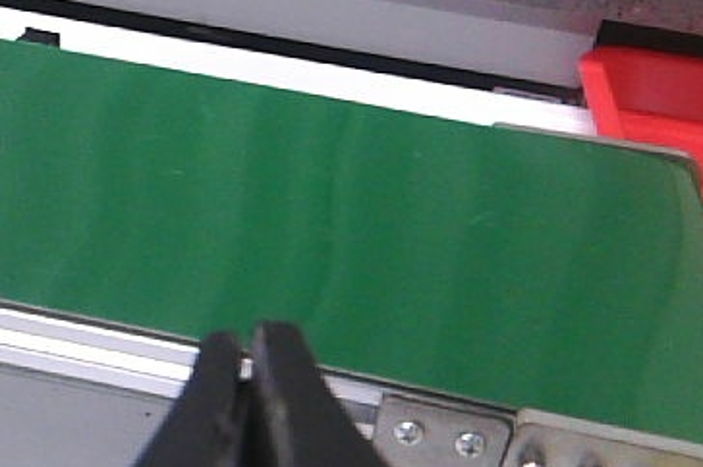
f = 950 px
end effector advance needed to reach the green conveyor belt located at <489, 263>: 167mm
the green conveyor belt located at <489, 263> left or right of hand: Right
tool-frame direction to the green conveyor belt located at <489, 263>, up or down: Down
